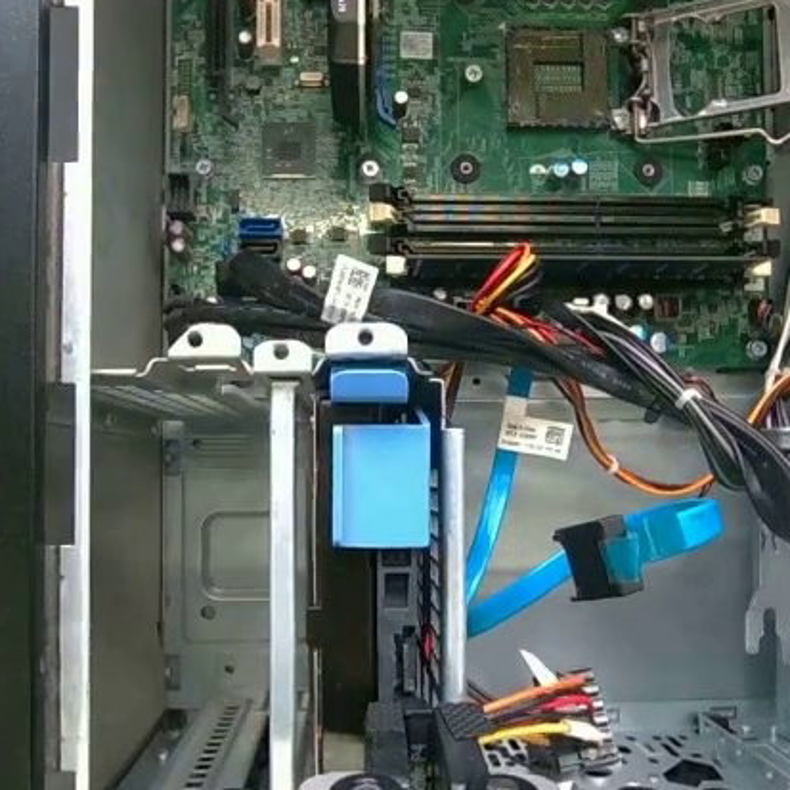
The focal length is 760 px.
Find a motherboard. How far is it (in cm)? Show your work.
Position in the image: (412, 127)
Edge pixels: (167, 174), (766, 174)
Span in pixels = 766 − 167 = 599 px
Real span ≈ 24.1 cm
Depth = focal length × real span ÷ span in pixels = 760 × 24.1 ÷ 599 = 30.6 cm
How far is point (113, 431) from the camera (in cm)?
24.5
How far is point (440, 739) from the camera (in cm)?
14.3
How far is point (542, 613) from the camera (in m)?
0.319
